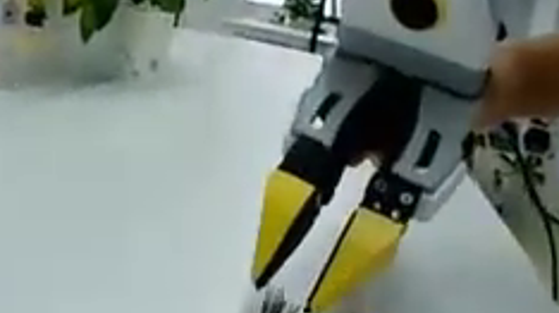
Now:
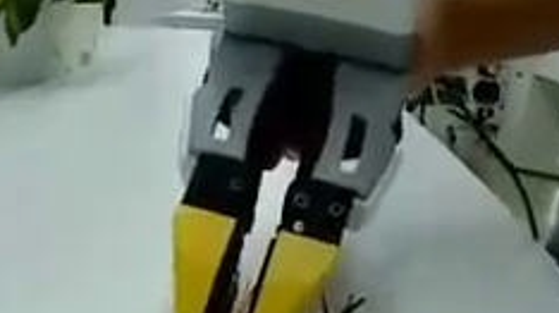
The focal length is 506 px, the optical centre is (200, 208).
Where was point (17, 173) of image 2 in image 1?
[83, 170]
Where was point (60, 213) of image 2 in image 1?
[122, 215]
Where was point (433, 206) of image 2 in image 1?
[465, 254]
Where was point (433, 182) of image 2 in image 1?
[469, 230]
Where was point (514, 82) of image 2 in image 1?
out of view
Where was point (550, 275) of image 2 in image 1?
out of view
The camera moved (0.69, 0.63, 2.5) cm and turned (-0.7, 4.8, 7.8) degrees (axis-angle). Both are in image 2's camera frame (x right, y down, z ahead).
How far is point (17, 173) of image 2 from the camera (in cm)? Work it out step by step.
In image 1: (83, 170)
Lens distortion: too large to triangulate
Estimated depth ≈ 35.3 cm
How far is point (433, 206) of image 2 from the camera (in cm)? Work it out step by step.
In image 1: (465, 254)
Lens distortion: too large to triangulate
Estimated depth ≈ 34.2 cm
